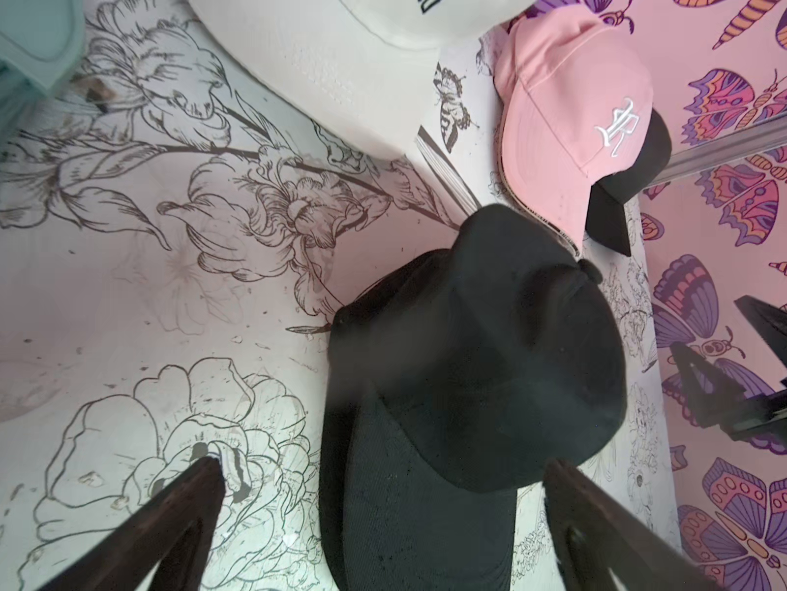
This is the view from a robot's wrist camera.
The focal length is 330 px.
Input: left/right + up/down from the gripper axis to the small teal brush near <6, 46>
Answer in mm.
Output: left 137 mm, up 108 mm
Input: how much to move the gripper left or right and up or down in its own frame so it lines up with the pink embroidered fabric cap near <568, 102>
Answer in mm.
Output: right 178 mm, up 95 mm
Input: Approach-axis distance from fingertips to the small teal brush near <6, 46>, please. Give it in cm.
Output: approximately 8.1 cm
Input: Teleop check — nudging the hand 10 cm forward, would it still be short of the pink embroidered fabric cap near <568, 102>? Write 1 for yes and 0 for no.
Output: 1
